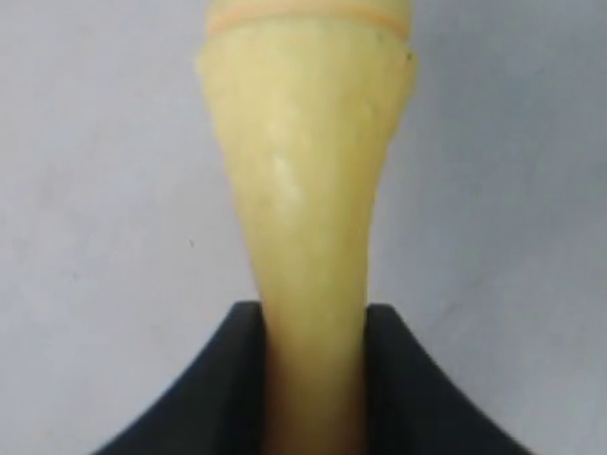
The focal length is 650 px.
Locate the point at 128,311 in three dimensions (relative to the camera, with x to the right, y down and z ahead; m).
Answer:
(-0.051, 0.025, 0.196)

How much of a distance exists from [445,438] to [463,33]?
0.189 meters

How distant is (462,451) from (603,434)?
0.160m

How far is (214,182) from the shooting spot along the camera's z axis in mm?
208

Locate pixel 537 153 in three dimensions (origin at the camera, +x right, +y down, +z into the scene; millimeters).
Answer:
(81, -26, 226)

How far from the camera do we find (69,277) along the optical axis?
196 millimetres

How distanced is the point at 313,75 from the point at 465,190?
0.431 ft

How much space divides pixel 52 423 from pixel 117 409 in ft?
0.057

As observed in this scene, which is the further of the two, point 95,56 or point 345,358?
point 95,56

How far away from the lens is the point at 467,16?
0.770 ft

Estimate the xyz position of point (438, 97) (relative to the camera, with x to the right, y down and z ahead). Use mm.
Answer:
(47, -45, 225)

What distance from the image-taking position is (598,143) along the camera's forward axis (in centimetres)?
23.0

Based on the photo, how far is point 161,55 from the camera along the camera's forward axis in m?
0.215

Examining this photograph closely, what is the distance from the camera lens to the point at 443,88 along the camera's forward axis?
0.227m

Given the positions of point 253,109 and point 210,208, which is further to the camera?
point 210,208

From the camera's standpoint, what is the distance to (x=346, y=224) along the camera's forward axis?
4.02 inches

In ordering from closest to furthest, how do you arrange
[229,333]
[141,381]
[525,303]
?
[229,333] → [141,381] → [525,303]

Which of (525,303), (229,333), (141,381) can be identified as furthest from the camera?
(525,303)

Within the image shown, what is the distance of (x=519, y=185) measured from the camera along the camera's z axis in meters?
0.222

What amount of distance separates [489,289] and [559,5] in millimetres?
113

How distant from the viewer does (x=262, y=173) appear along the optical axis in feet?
0.334

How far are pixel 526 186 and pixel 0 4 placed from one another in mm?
184

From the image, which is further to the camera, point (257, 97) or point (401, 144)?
point (401, 144)
